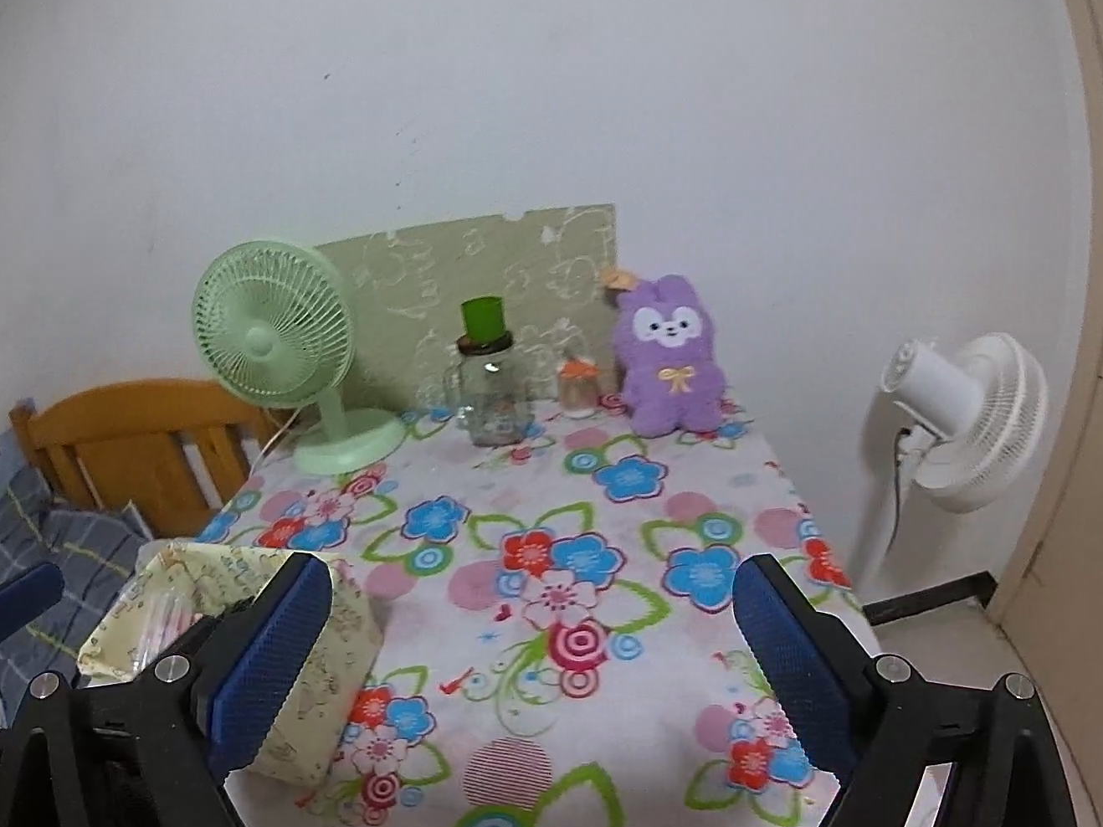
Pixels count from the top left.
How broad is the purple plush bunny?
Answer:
Around 0.121 m
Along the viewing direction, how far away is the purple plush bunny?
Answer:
Around 0.641 m
